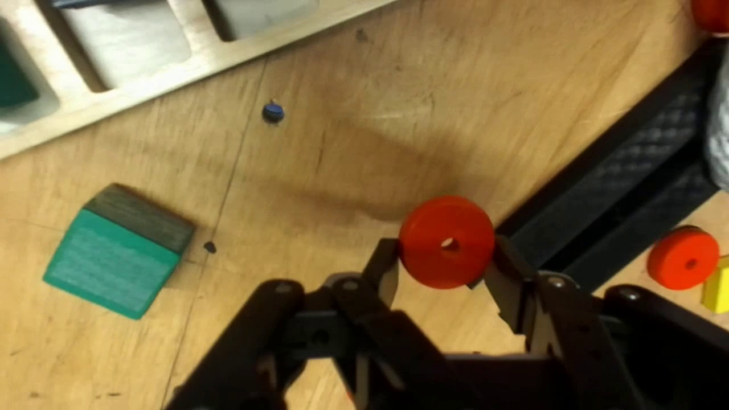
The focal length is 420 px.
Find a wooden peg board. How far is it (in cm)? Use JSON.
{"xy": [105, 56], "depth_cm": 15.9}
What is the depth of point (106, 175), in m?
0.178
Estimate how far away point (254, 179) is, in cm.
18.8
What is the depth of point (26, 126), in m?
0.154
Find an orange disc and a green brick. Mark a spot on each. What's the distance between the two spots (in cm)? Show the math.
Orange disc: at (446, 231), depth ≈ 15.4 cm
Green brick: at (115, 261), depth ≈ 16.4 cm
Difference across the image ≈ 12.9 cm
Depth difference = 16.4 - 15.4 = 1.0 cm
Total distance = √(difference across the image² + depth difference²) = √(12.9² + 1.0²) = 12.9 cm
